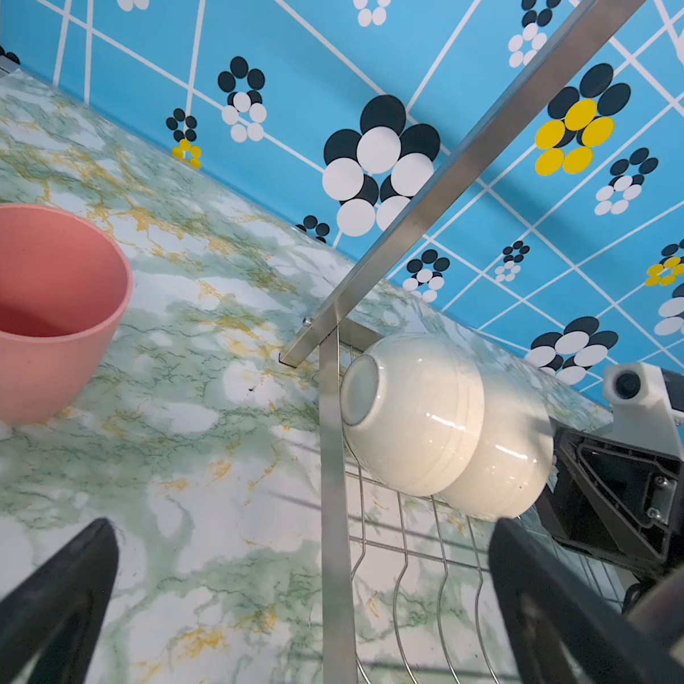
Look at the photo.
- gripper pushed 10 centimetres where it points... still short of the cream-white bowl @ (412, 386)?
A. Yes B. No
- A.
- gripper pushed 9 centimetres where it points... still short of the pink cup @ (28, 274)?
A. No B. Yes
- B.
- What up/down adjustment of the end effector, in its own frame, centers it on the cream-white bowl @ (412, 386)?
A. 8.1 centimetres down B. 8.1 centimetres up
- A.
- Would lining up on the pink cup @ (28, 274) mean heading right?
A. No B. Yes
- A.
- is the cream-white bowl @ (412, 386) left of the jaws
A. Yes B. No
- B.
